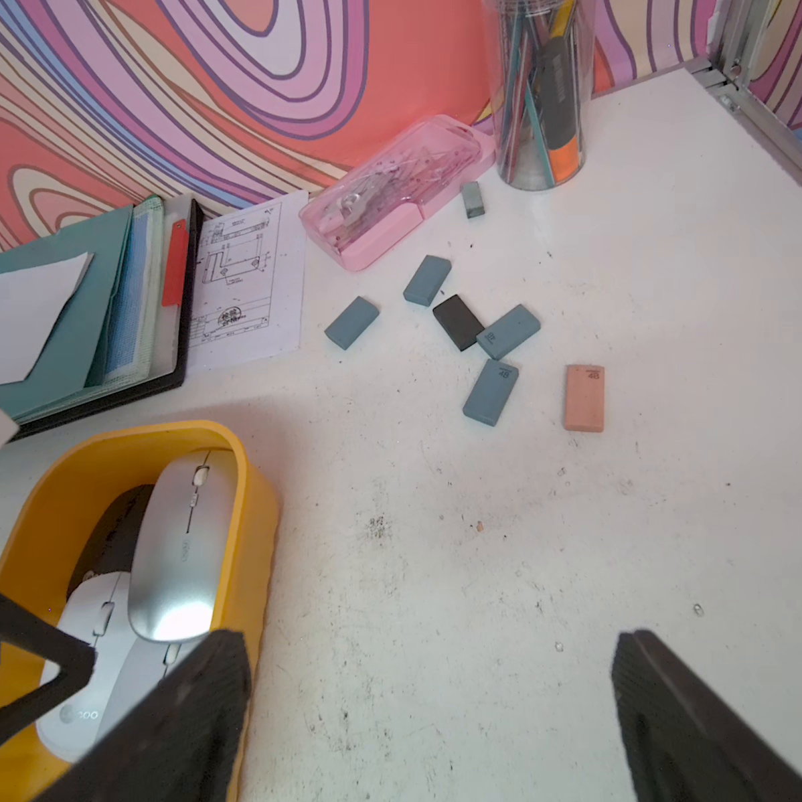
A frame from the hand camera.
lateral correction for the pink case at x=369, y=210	left
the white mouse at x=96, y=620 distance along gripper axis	12.5 cm
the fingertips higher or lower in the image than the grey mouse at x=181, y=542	lower
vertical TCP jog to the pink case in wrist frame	up by 4.5 cm
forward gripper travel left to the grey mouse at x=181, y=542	14.1 cm
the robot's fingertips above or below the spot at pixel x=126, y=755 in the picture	above
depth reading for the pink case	45.3 cm
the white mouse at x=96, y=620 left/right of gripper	left
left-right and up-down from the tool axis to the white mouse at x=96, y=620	left by 21.0 cm / down by 14.6 cm
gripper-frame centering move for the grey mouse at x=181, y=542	left by 15.6 cm / down by 10.3 cm
